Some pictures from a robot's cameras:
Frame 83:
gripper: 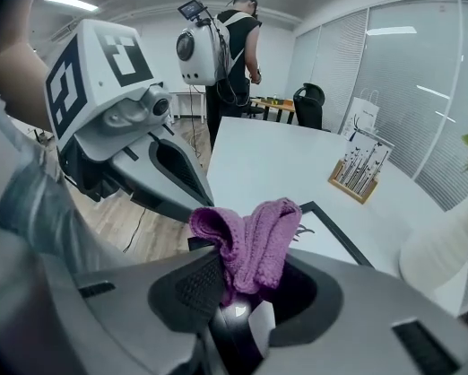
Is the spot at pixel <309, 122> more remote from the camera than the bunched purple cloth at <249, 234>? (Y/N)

Y.

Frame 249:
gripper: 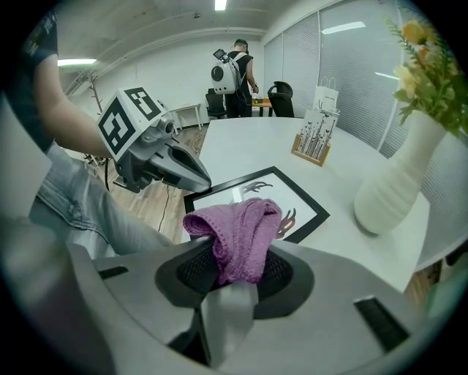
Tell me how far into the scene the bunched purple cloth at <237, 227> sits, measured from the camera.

8.6 centimeters, roughly.

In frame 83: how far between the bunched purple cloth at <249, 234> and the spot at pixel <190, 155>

Approximately 11.5 centimeters.

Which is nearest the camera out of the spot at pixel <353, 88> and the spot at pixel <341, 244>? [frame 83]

Should be the spot at pixel <341, 244>.

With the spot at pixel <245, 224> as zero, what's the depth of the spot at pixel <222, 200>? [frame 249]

The spot at pixel <222, 200> is farther by 10.2 centimeters.

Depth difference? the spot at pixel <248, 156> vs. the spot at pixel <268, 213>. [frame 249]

Estimated 21.4 centimeters.

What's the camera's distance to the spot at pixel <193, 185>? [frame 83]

14.5 centimeters, roughly.

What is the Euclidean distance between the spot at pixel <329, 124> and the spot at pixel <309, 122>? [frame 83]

I get 110.8 centimeters.

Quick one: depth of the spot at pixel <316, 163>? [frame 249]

About 26.7 centimeters from the camera.

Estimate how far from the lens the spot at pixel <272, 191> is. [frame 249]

It's 19.7 centimeters away.

